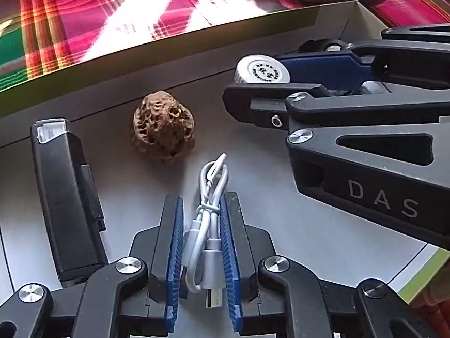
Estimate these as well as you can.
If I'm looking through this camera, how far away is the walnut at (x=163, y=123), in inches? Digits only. 4.8
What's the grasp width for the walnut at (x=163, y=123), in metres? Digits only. 0.025
